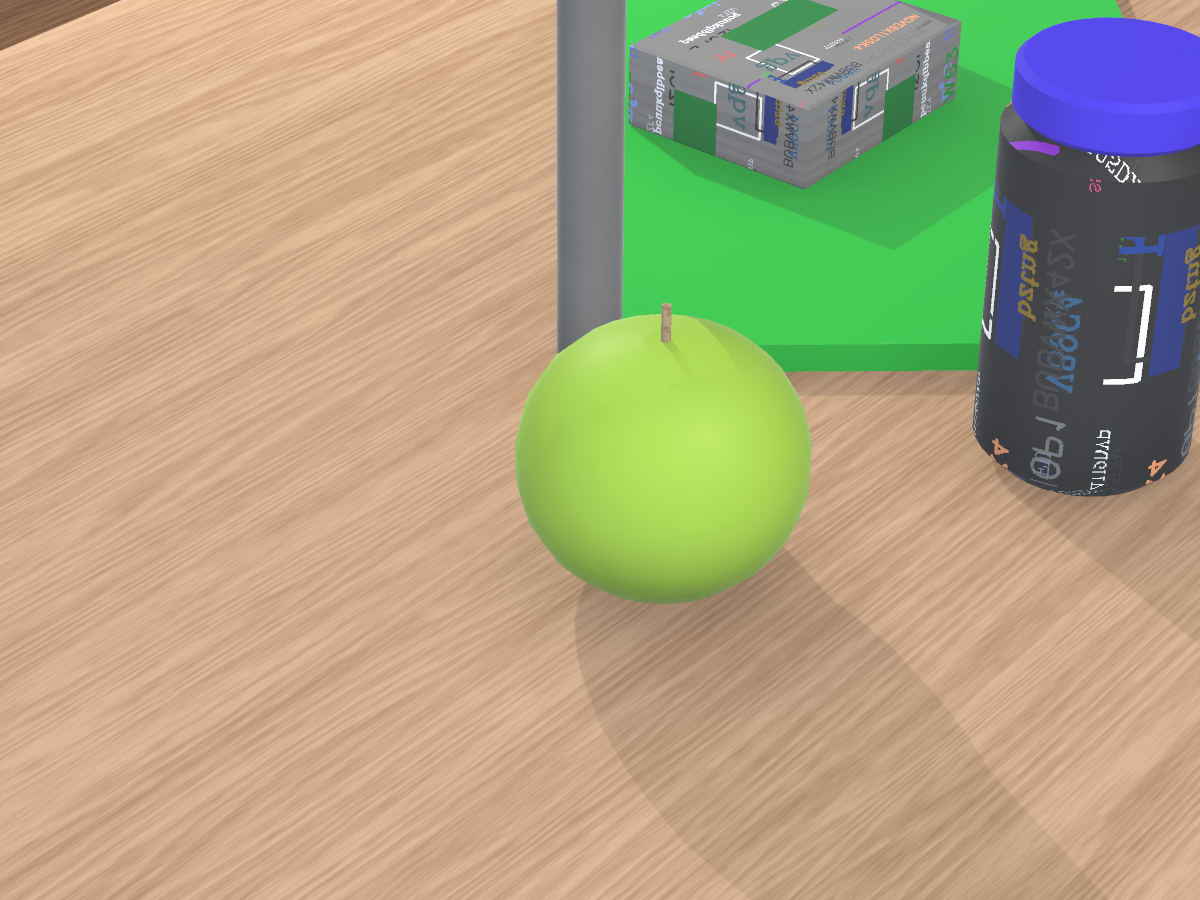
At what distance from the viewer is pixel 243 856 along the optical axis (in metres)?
0.663

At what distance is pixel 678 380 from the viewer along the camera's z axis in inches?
27.94

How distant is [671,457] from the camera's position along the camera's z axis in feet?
2.305

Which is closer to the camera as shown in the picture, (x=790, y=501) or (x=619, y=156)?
(x=790, y=501)

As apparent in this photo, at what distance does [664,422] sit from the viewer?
704 mm

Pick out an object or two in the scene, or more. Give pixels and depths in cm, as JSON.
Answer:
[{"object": "box", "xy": [793, 80], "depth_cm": 92.0}]

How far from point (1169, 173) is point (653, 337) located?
0.138m

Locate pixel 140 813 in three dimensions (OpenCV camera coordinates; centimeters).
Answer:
(-10.8, 8.5, 67.6)

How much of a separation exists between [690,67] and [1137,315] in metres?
0.227

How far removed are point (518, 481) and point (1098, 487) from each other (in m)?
0.163

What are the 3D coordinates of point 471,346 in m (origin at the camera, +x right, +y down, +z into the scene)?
(-0.038, -0.031, 0.855)

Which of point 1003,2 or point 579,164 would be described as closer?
point 579,164

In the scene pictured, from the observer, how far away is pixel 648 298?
0.862 meters

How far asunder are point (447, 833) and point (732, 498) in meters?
0.110

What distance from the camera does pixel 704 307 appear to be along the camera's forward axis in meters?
0.857

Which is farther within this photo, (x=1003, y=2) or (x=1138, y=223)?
(x=1003, y=2)

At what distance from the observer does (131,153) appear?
95.9 cm

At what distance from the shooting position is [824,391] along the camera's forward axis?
835mm
